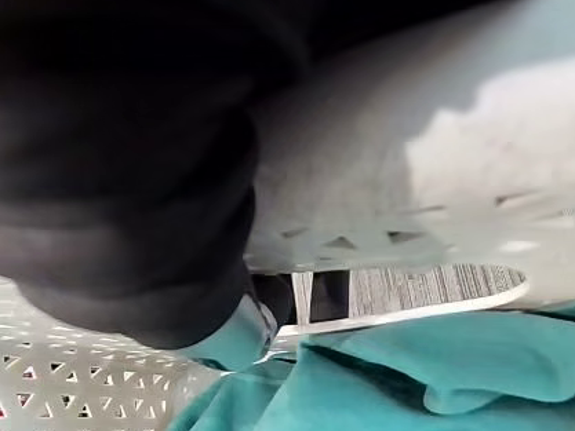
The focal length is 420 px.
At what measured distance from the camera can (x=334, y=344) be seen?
0.395ft

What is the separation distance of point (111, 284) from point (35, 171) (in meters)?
0.022

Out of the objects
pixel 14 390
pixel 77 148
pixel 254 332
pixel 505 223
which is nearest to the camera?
pixel 77 148

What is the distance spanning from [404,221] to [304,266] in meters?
0.036

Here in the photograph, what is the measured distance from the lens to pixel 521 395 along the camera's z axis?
0.291 ft

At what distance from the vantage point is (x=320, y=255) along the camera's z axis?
0.094 m

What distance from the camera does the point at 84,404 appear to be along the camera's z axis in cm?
18.6

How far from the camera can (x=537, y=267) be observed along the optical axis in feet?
0.287

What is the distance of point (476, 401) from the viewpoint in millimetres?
95

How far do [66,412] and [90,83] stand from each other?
0.184m

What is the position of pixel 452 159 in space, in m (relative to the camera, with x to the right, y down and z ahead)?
(0.024, -0.008, 0.060)

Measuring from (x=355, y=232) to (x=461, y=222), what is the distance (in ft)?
0.064

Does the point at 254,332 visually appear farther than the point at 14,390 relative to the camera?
No

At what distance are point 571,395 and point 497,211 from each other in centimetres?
5.8

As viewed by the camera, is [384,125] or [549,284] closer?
[384,125]

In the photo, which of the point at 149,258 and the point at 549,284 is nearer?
the point at 149,258

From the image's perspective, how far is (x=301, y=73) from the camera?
6.4 cm

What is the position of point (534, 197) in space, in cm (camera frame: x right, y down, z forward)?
(3.7, -0.3, 6.1)

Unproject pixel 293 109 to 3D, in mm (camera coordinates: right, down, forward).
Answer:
(1, -17, 69)

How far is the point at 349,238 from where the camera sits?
0.083 m

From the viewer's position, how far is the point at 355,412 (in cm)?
10.5

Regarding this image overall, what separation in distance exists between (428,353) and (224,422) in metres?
0.088

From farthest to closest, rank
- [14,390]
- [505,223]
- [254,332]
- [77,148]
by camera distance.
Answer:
[14,390], [254,332], [505,223], [77,148]
